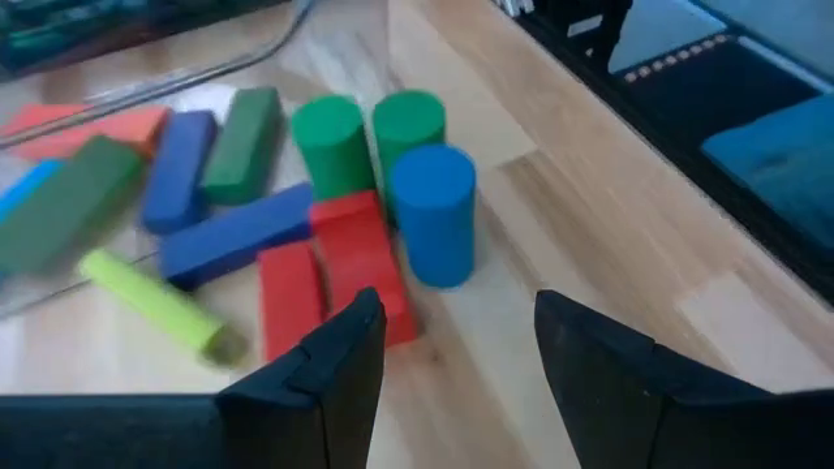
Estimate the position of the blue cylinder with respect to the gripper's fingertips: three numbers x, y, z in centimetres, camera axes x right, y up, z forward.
[-0.6, 2.9, 3.1]

